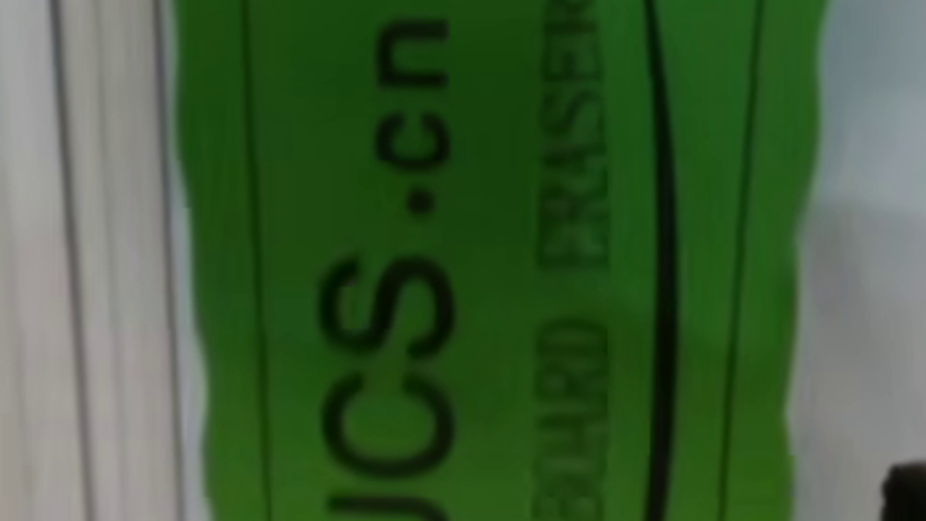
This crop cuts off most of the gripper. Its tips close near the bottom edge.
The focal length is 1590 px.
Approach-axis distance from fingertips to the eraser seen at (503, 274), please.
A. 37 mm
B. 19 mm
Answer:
A. 37 mm
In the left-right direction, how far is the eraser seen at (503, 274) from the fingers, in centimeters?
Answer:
Right 1.0 cm
